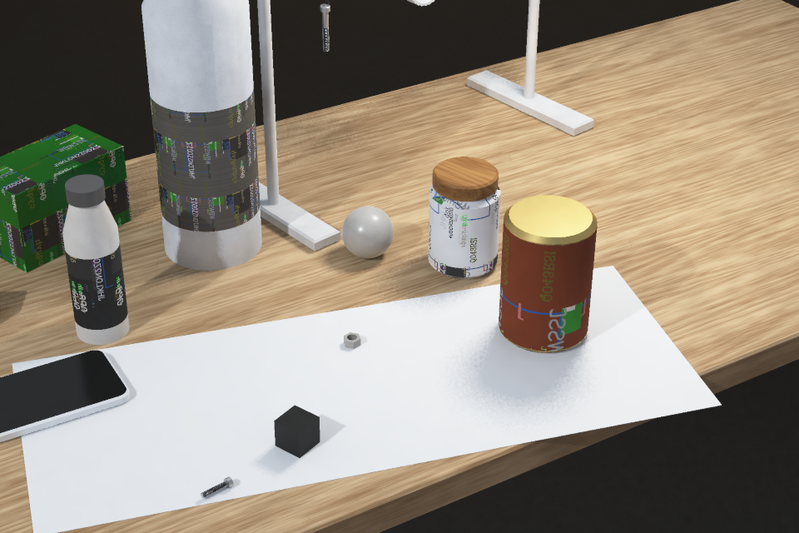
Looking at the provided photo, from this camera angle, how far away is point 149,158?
1.47 meters

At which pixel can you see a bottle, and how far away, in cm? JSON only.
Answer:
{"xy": [94, 263], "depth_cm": 115.6}

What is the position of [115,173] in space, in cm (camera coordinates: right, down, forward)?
(-25.8, -8.4, 132.8)

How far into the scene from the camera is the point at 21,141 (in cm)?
292.3

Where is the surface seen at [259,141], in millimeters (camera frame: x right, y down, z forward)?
(-144, -127, 1499)

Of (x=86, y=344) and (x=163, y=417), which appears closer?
(x=163, y=417)

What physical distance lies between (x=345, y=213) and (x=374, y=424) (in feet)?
1.04

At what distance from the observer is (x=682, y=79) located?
1.63 meters

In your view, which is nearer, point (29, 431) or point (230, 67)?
point (29, 431)

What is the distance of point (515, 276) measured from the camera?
116.0cm

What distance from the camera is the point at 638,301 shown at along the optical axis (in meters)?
1.25

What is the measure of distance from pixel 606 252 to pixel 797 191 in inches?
9.02

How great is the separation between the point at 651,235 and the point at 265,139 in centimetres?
36.4

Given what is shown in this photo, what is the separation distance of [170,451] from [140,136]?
1.94 m

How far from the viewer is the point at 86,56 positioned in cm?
326.9

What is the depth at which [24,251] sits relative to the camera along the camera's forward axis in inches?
50.27

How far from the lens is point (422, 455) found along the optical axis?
108.1 cm

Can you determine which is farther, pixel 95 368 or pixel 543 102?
pixel 543 102

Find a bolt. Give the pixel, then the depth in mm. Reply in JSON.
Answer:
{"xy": [325, 11], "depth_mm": 1309}
